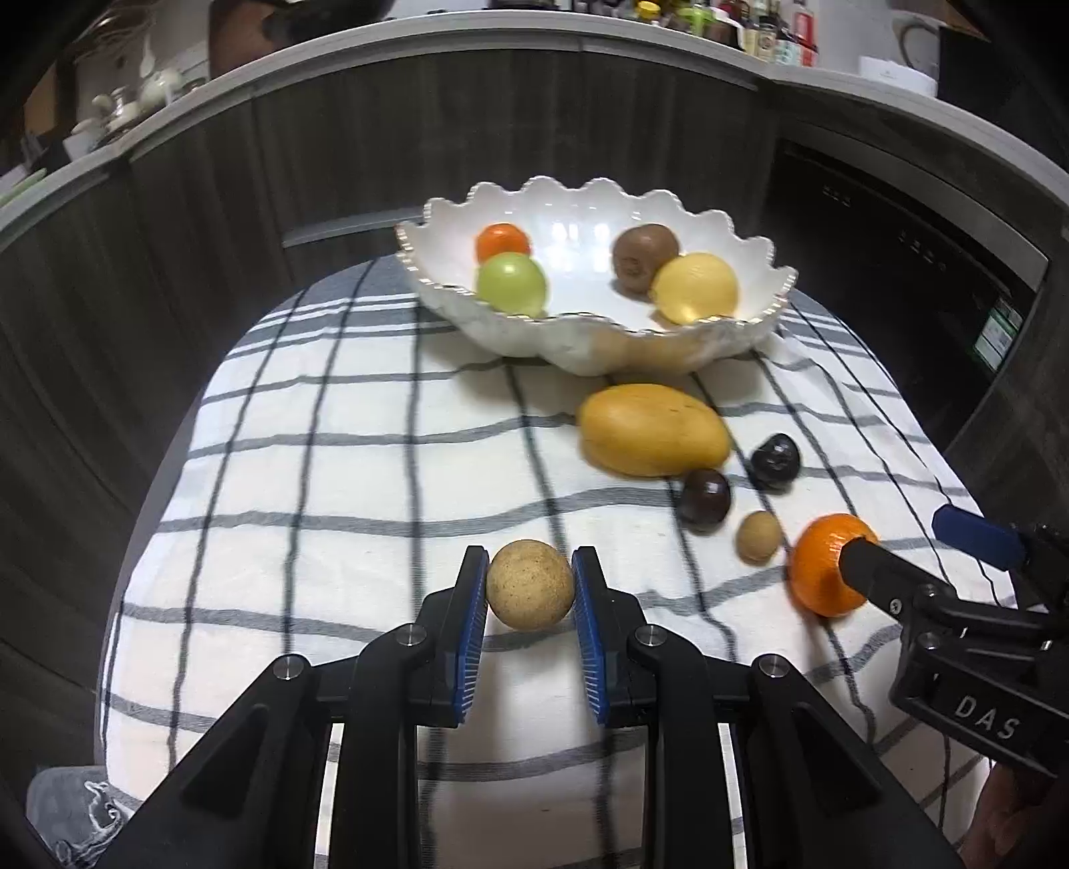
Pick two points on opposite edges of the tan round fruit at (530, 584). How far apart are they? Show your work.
True size ~ 2.5 cm
Opposite edges: (530, 539), (530, 632)
Size in the image = 632 - 539 = 93 px
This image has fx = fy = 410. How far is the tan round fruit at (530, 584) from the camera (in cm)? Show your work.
Distance = focal length * true size / size in the image = 410 * 2.5 / 93 = 11.0 cm
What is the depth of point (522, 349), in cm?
20.6
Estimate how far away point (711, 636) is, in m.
0.143
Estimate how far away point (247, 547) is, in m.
0.161
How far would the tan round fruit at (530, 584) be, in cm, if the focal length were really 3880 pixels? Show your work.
Distance = focal length * true size / size in the image = 3880 * 2.5 / 93 = 104.3 cm
